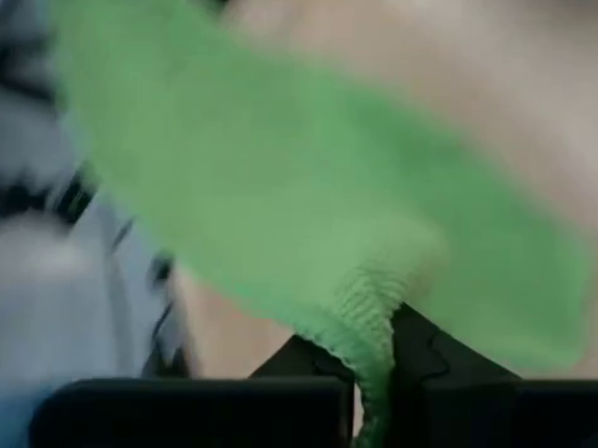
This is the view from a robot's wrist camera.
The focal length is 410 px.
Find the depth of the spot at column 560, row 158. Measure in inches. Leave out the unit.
10.2

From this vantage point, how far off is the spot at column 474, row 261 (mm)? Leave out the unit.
277

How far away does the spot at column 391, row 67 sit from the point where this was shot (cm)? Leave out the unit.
36.4

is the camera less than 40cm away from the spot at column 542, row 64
yes

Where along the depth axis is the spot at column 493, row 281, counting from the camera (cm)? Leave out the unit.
26.6

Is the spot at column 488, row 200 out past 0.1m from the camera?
yes

